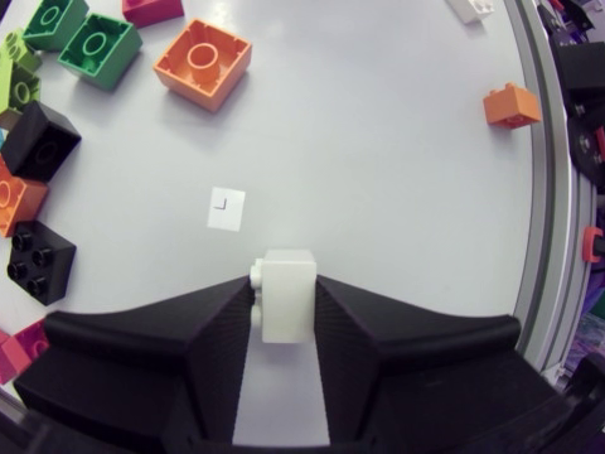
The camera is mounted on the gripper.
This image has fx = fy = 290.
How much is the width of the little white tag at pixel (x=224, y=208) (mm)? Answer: I'd say 15 mm.
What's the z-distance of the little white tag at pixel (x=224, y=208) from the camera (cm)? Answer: About 12.8 cm.
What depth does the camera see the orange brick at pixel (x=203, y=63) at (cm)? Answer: Somewhere near 11.6 cm.
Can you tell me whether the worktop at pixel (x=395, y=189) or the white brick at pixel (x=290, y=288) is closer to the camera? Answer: Going with the white brick.
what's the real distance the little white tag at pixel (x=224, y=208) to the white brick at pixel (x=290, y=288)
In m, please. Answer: About 0.053 m, straight-line.
